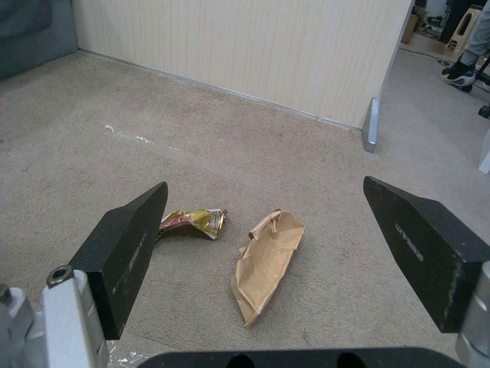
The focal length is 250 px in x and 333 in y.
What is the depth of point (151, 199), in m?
0.115
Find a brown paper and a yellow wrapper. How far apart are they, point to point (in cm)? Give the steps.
Brown paper: pixel (274, 238), depth ≈ 50.3 cm
Yellow wrapper: pixel (208, 221), depth ≈ 49.5 cm
Offset across the image ≈ 13.6 cm
Depth offset = 50.3 - 49.5 = 0.8 cm
Total distance = sqrt(offset across the image^2 + depth offset^2) = sqrt(13.6^2 + 0.8^2) = 13.6 cm
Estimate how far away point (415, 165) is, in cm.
91.4
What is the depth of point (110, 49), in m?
1.076
